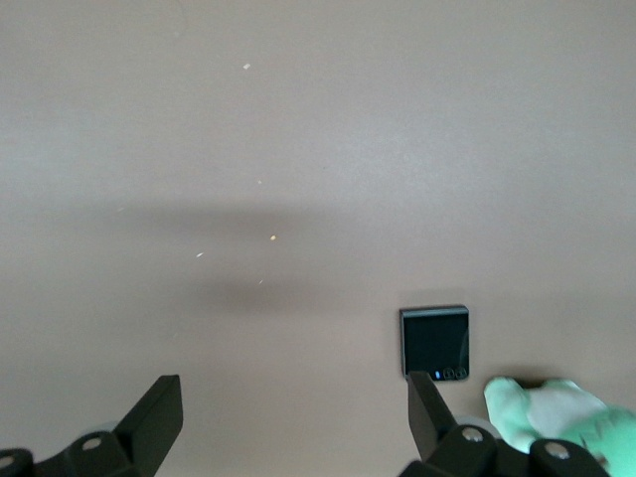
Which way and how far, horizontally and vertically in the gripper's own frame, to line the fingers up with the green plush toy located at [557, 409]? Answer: The sideways and vertical offset from the gripper's axis to the green plush toy located at [557, 409] is 22.6 cm to the right and 11.3 cm down.
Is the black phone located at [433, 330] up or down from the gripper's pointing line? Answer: To aim directly at the black phone located at [433, 330], the end effector must shift, in its own frame, down.
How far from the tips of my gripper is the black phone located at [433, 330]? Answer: The fingertips are 29.0 cm from the black phone located at [433, 330].
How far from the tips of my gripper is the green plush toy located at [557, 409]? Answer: The fingertips are 30.2 cm from the green plush toy located at [557, 409].
